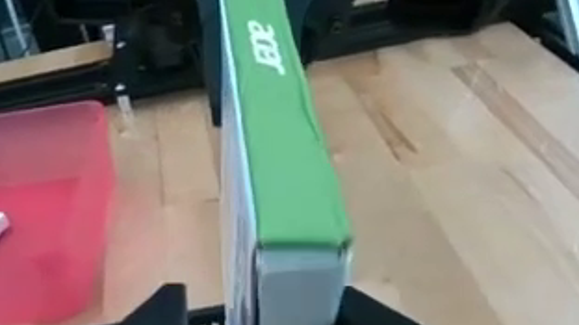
What distance separates the point at (x=320, y=93) from the point at (x=373, y=156), in centimetres? Round it. Just the number.
Answer: 12
What distance separates the point at (x=158, y=110) from the point at (x=464, y=17), in centimetres? Round it. Just the number.
Answer: 39
What distance separates the point at (x=75, y=71) from the point at (x=559, y=168), in centimetres? Round it. Just the number.
Answer: 49
Would you say the point at (x=464, y=17) or the point at (x=158, y=110) is farther from the camera?
Answer: point at (x=158, y=110)
Tell me the distance from the camera to the point at (x=320, y=93). Use centimetres. Round it. Just the number.
Answer: 59
Need depth of the point at (x=132, y=275) from the camera. Use centimetres. Round it. Just the number.
Answer: 41
I want to know how far the point at (x=373, y=156) is from the camera. Use centimetres. Round it. Just the number.
Answer: 50
Say the depth of the point at (x=559, y=168). Use centimetres. Round it. Just the number.
Answer: 47
